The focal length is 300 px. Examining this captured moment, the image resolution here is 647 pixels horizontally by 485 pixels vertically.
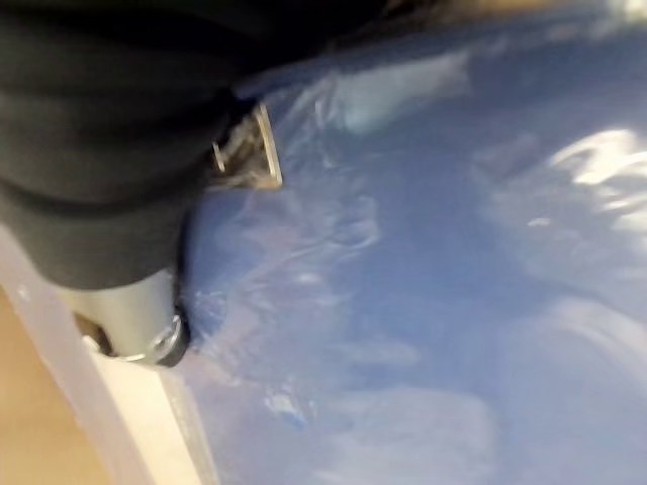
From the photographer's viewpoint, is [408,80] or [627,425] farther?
[627,425]

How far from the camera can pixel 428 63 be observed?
0.066 metres

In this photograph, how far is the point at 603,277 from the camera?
105 millimetres

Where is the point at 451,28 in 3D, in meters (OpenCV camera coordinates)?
(0.029, -0.047, 0.064)

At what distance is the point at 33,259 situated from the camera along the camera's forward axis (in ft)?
0.481

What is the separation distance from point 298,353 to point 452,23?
0.142 metres

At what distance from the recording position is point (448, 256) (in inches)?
4.67

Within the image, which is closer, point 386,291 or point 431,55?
point 431,55

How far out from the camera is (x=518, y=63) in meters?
0.061

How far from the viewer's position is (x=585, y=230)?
0.103 m

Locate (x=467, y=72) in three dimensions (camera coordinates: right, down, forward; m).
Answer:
(0.032, -0.038, 0.063)

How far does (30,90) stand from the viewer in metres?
0.076

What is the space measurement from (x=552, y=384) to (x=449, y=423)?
4.5 centimetres

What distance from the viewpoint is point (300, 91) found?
0.088 m

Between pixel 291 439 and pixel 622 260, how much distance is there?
16.9 cm

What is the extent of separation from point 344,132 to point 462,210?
0.185 feet

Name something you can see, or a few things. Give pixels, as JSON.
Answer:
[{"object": "blue cover", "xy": [425, 254]}]

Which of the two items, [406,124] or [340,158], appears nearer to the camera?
[406,124]
